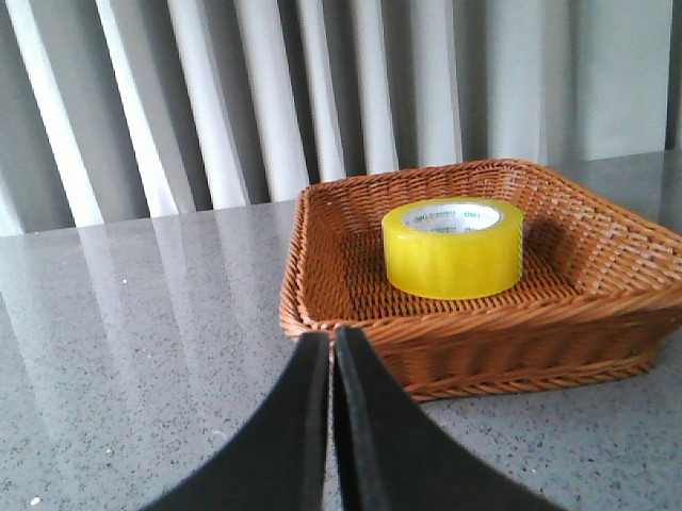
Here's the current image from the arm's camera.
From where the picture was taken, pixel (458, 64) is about 0.732 m away.
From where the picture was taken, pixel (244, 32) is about 0.722 m away.
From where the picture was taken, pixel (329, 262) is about 0.451 m away.
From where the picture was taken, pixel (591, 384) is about 0.306 m away.
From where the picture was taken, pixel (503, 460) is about 0.263 m away.
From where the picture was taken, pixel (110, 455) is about 0.306 m away.
